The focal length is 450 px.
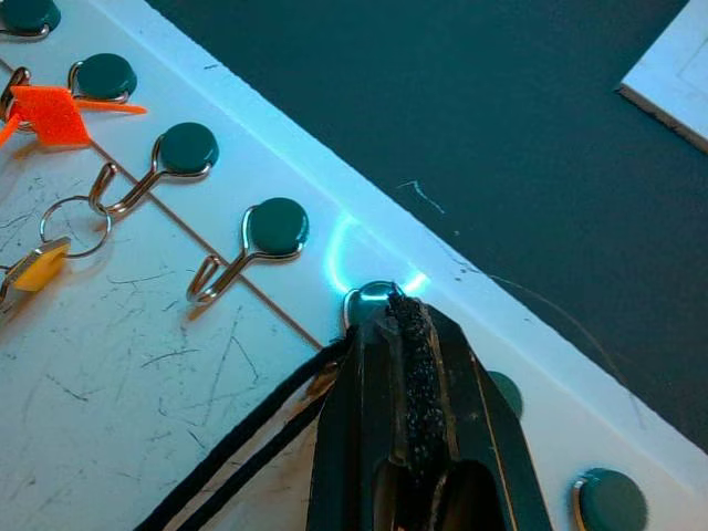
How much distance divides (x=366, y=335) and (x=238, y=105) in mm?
126

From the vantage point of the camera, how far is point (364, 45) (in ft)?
0.64

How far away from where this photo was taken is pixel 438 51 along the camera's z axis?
198 mm

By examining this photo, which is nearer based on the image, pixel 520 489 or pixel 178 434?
pixel 520 489

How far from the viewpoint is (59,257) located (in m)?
0.15

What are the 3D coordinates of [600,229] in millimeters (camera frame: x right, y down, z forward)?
(94, -11, 171)

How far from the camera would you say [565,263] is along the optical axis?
0.542 ft

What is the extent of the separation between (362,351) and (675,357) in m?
0.13

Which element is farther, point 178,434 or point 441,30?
point 441,30

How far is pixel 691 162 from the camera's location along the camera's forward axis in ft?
0.60

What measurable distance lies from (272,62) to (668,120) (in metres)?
0.17

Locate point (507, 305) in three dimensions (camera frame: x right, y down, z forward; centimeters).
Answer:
(5.3, 1.6, 15.5)

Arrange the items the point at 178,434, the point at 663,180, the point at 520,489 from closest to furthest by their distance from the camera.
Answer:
the point at 520,489 < the point at 178,434 < the point at 663,180

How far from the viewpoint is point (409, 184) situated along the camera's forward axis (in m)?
0.17

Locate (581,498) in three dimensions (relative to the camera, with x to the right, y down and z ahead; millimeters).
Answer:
(63, 67, 125)

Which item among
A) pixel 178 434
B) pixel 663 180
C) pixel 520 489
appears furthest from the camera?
pixel 663 180

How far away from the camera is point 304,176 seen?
0.17m

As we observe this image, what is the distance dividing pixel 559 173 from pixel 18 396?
20.7cm

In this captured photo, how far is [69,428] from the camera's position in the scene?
13.8 centimetres

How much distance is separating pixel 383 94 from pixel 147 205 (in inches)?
4.06

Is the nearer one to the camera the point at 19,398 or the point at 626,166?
the point at 19,398

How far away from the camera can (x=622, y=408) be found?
141mm

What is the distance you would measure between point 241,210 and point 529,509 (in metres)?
0.13
